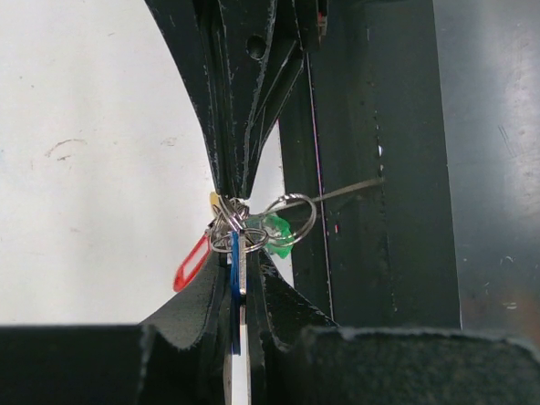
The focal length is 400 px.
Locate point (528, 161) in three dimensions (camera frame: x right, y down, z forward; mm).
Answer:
(261, -41, 411)

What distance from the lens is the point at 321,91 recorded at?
0.415 meters

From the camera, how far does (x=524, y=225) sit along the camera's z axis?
0.410 m

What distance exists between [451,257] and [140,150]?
0.340 meters

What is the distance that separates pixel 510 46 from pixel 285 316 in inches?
17.65

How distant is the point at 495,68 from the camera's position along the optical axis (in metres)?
0.413

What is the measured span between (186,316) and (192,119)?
35.7cm

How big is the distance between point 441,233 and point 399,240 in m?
0.043

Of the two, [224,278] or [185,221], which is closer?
[224,278]

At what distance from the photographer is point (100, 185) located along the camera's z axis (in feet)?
1.354

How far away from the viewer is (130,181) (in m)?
0.413

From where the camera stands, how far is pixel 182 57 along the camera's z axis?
149 mm

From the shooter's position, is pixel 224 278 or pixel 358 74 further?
pixel 358 74

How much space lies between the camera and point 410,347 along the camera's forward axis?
0.107ft

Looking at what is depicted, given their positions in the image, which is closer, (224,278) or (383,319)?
(224,278)

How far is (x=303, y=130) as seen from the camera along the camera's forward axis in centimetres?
41.6

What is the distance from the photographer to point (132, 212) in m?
0.413

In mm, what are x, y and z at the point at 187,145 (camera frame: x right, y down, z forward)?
(-87, -60, 413)

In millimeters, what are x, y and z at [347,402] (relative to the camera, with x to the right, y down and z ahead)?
(6, 15, 29)

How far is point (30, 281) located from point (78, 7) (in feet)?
0.982

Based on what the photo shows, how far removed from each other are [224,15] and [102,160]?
32.6 cm
